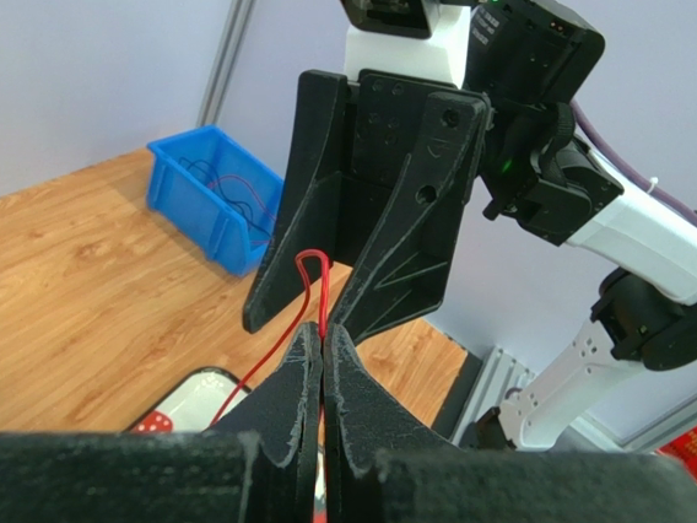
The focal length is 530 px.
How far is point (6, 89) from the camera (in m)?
0.670
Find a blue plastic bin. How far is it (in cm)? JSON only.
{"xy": [203, 187], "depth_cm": 80.1}
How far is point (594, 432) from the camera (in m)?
0.948
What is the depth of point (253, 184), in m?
0.929
